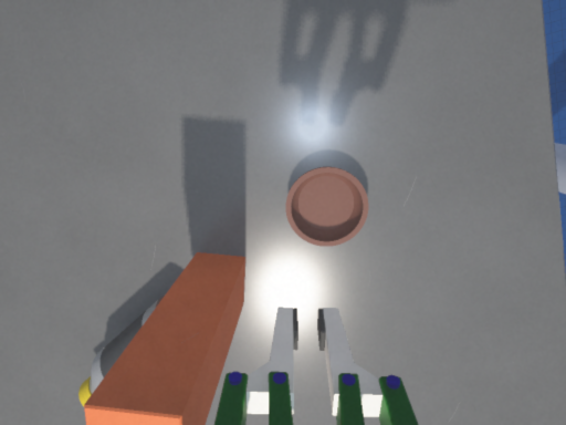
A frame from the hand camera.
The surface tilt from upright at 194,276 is 0 deg.
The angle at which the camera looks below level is 73 deg.
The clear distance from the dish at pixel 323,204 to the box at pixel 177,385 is 5 cm.
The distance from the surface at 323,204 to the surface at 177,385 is 16 cm.
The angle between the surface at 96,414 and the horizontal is 2 deg.
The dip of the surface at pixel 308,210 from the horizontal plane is 0 deg.
